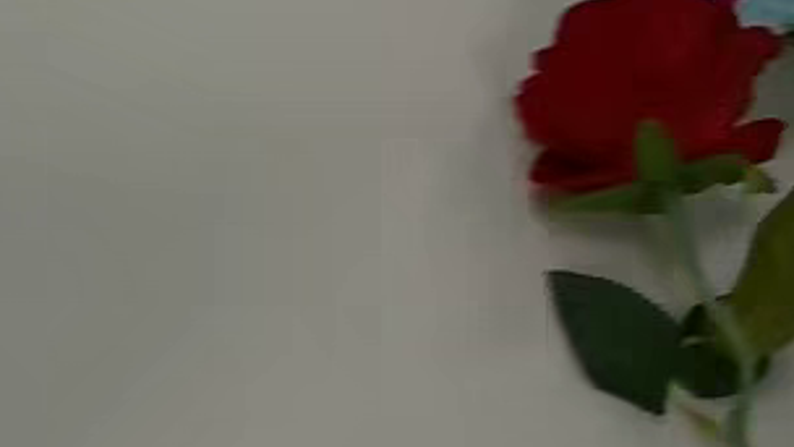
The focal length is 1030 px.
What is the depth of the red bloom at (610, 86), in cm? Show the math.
True size ≈ 8.6 cm
Edges: (518, 103), (768, 59)
Apparent size = √((768 − 518)² + (103 − 59)²) = 254 px
Distance from the camera = focal length × true size / apparent size = 1030 × 8.6 / 254 = 34.9 cm
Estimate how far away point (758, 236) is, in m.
0.340
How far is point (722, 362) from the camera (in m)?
0.349
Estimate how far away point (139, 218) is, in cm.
28.2
